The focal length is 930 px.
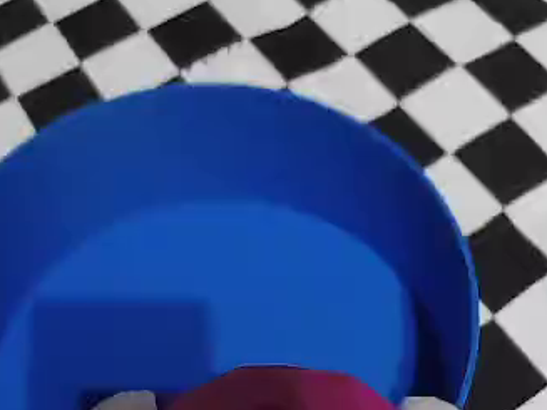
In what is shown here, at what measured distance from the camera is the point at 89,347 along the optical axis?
0.198 meters

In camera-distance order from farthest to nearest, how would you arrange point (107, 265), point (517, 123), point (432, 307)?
point (517, 123) → point (107, 265) → point (432, 307)

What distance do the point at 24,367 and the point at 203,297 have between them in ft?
0.143

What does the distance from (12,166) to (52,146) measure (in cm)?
1.0

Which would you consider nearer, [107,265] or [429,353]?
[429,353]

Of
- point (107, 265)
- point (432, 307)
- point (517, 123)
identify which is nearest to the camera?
point (432, 307)

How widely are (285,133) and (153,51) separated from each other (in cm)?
7.0

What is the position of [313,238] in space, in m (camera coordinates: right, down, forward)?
(0.009, 0.008, 0.212)

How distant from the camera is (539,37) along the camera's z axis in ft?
0.815

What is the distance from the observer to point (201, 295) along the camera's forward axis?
205mm

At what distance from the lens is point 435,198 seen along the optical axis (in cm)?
17.2

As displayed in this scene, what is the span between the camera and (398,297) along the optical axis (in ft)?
0.664

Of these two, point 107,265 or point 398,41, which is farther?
point 398,41

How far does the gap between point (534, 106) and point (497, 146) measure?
0.060 feet

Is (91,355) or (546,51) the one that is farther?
(546,51)

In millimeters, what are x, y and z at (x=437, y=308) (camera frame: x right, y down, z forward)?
(34, 21, 186)

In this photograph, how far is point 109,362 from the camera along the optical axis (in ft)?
0.642

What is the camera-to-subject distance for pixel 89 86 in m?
0.246

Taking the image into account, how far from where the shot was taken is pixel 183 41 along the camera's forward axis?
25.3 centimetres

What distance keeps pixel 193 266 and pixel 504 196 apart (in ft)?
0.250

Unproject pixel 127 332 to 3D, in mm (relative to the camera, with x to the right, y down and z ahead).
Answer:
(-32, 28, 200)

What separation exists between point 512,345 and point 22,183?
0.368 ft

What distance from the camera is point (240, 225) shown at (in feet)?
0.706
